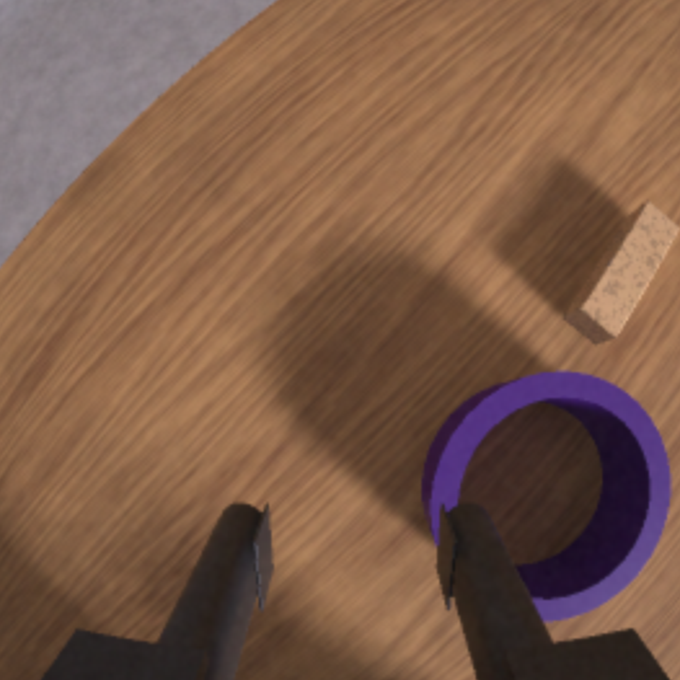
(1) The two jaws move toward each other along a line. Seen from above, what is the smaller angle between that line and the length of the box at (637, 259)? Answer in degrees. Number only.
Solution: 51
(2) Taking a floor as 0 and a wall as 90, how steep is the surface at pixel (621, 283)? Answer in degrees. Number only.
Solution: 0
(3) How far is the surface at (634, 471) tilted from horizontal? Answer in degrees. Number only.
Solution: 89
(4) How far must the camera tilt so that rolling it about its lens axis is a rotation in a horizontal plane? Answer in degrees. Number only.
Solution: 9
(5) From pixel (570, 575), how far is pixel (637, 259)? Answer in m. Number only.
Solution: 0.14
